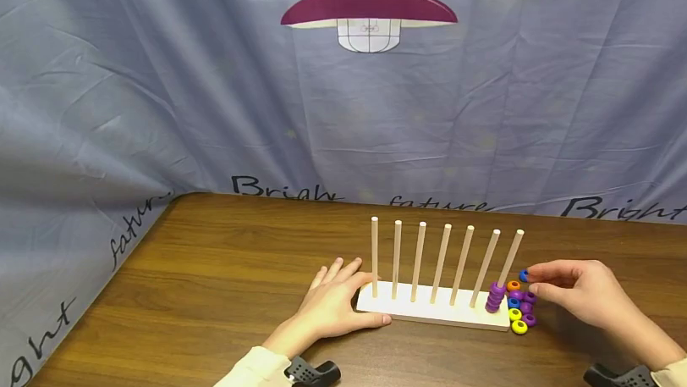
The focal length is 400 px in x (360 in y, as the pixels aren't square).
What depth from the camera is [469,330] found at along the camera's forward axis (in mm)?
509

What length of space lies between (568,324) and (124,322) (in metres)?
0.616

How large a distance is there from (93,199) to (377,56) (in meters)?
0.448

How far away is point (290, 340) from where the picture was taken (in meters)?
0.460

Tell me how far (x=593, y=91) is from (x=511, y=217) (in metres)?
0.279

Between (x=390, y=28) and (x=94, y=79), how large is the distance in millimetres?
391

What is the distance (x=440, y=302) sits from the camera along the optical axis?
1.753 feet

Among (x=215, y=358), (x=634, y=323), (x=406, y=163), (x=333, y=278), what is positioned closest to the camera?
(x=634, y=323)

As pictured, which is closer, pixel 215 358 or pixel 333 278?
pixel 215 358

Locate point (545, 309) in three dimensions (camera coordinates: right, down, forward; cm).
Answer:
(28.8, 18.3, 53.6)

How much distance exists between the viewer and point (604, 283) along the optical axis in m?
0.429

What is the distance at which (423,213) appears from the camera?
0.720 meters

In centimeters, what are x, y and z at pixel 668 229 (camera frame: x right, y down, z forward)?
(56.4, 6.8, 65.1)

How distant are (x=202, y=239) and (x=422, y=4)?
508 millimetres

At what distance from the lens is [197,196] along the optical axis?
30.58 inches

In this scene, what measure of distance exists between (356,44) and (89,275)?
1.622ft

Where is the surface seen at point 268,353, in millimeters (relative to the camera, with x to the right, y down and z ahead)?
(-85, 201, 442)

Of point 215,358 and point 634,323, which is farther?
point 215,358

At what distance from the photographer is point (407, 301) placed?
0.540 m

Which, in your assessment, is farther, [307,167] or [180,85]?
[307,167]

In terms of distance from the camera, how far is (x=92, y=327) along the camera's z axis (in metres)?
0.556

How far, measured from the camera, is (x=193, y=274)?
62.0cm

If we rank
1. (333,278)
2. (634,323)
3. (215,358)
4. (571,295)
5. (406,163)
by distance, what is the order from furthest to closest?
(406,163), (333,278), (215,358), (571,295), (634,323)
